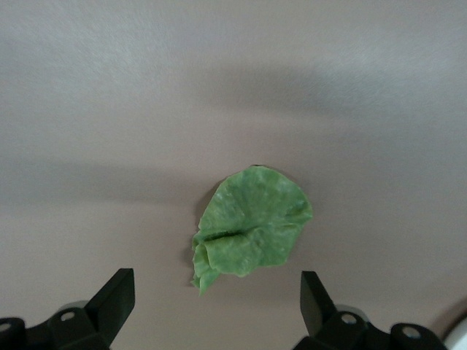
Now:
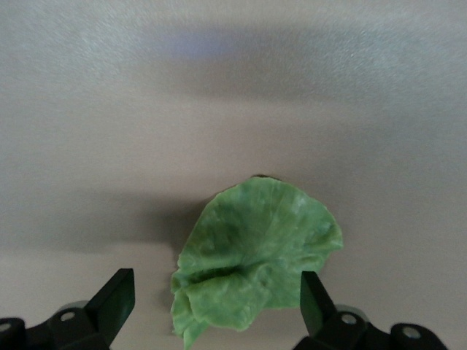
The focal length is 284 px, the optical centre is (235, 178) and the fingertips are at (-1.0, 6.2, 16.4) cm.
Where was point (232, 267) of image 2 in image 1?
[236, 230]
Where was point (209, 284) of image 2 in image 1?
[219, 240]
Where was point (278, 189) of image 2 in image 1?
[267, 173]
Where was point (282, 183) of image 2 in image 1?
[270, 170]
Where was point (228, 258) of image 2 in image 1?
[233, 223]
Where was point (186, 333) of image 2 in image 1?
[202, 280]
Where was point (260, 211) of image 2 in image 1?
[256, 189]
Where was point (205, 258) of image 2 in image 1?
[217, 222]
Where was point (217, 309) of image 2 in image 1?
[225, 259]
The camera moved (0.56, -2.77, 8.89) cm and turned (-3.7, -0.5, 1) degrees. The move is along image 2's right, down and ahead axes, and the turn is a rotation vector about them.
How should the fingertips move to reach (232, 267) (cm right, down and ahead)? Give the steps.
In image 1: (236, 230)
Lens distortion: small
With the camera's turn undone = (236, 230) rotated by (3.7, 0.5, -1) degrees = (239, 211)
Disparity in y = 211 - 267 = -56 px
Pixels from centre = 211 - 178 = 33 px
Depth = (focal length * move down - pixels from centre * move ahead) / disparity = (284 * (-2.77) - 33 * 8.89) / (-56) = (-786.68 - 293.37) / (-56) = -1080.05 / (-56) = 19.3 cm
Right of the camera = (x - centre x) * depth / focal length = (232 - 235) * 19.3 / 284 = -0.2 cm
Down from the camera = (y - centre y) * depth / focal length = (267 - 178) * 19.3 / 284 = 6.0 cm
From the fingertips = (right, down, depth) - fingertips = (-0.2, 6.0, 19.3) - (-1.0, 6.2, 16.4) = (0.8, -0.2, 2.9) cm
Is that point where the fingertips would close? no
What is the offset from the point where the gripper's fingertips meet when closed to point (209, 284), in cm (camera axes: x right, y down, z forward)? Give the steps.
In image 1: (219, 240)
Lens distortion: small
With the camera's turn undone = (219, 240) rotated by (3.7, 0.5, -1) degrees = (223, 221)
Disparity in y = 221 - 284 = -63 px
Pixels from centre = 221 - 178 = 43 px
Depth = (focal length * move down - pixels from centre * move ahead) / disparity = (284 * (-2.77) - 43 * 8.89) / (-63) = (-786.68 - 382.27) / (-63) = -1168.95 / (-63) = 18.6 cm
Right of the camera = (x - centre x) * depth / focal length = (209 - 235) * 18.6 / 284 = -1.7 cm
Down from the camera = (y - centre y) * depth / focal length = (284 - 178) * 18.6 / 284 = 6.9 cm
From the fingertips = (right, down, depth) - fingertips = (-1.7, 6.9, 18.6) - (-1.0, 6.2, 16.4) = (-0.7, 0.7, 2.2) cm
Is that point where the fingertips would close? no
